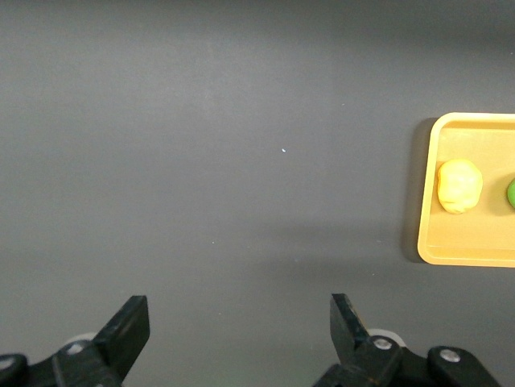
How broad is the potato at pixel (459, 185)? Report lengths in millimeters. A rough figure will do. 69 millimetres.
Can you estimate how far the potato at pixel (459, 185) is from the tray at pixel (451, 252)? Report lengths in millimeters. A rough figure will do. 130 millimetres.
